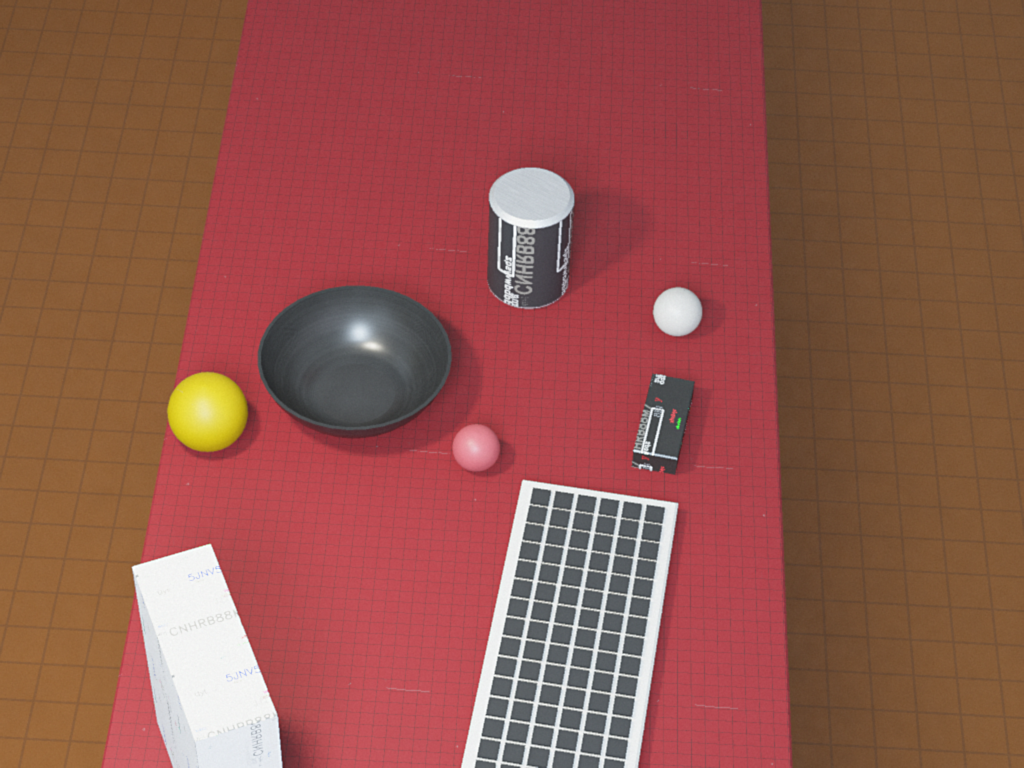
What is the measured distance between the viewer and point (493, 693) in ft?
5.745

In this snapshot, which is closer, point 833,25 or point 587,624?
point 587,624

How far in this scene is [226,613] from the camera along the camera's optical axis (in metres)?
1.570

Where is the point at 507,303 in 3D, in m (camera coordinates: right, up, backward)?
(-0.004, 0.072, -2.039)

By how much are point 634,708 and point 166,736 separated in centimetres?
35.6

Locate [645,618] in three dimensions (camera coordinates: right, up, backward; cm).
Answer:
(10.6, -18.5, -180.2)

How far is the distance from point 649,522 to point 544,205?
0.983ft

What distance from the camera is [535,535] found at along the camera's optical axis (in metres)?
1.853

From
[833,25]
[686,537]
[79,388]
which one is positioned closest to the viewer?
[686,537]

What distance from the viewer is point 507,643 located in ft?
5.847

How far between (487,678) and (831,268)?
4.340ft

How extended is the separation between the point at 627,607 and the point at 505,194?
15.49 inches

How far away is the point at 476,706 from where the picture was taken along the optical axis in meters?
1.747

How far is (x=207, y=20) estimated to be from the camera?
3244mm

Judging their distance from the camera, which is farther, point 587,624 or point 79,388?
point 79,388

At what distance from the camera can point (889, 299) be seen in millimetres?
2921

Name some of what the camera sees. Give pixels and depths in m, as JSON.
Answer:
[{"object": "ball", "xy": [207, 412], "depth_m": 1.875}, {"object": "bowl", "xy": [354, 360], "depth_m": 1.989}]

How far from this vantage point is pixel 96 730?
96.99 inches
